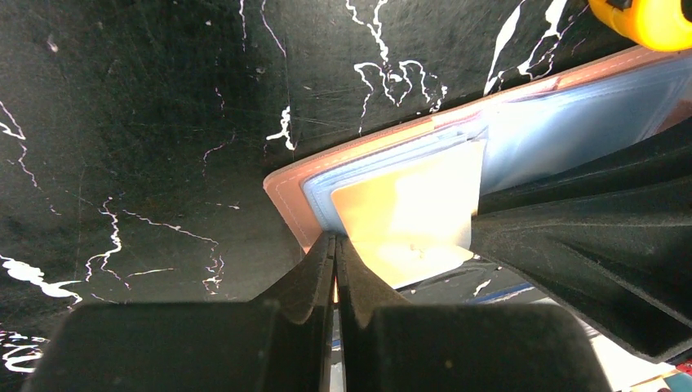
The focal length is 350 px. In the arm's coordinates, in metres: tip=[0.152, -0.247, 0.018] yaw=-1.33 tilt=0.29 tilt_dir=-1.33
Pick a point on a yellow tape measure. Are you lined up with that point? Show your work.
Yellow tape measure: at (649, 20)
Spot straight below the gripper: (330, 231)
Gap right in the image ≈ 0.075 m
Gap up in the image ≈ 0.090 m
Image right, in the arm's axes = (cos(yaw), sin(yaw)) = (cos(-1.33), sin(-1.33)) = (0.238, -0.971)
Image up, in the arm's axes = (-sin(yaw), cos(yaw)) = (0.971, 0.238)
Move = gap right × image right + gap up × image up = 0.075 × (0.238, -0.971) + 0.090 × (0.971, 0.238) = (0.105, -0.051) m
Goal = tip + move = (0.152, -0.247) + (0.105, -0.051) = (0.257, -0.298) m
Distance to move = √(0.105² + (-0.051)²) = 0.117 m
Lined up (within 0.02 m)? 0.117 ≥ 0.02, so no
